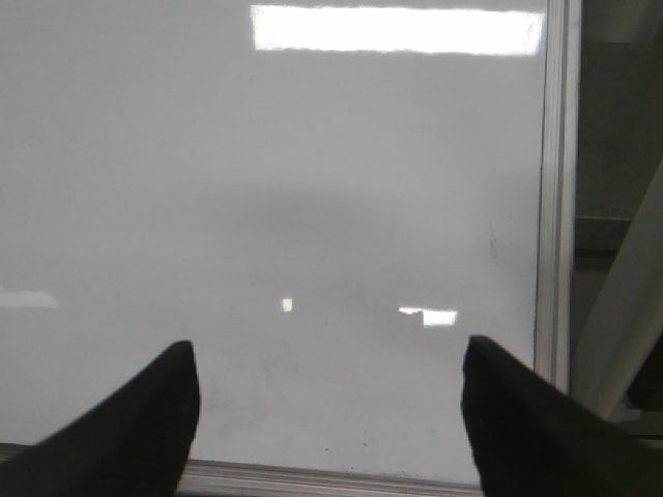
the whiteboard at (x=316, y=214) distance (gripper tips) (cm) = 19.5
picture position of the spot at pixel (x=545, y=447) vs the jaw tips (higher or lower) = lower
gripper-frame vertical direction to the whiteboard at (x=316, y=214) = down
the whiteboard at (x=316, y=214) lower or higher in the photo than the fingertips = higher
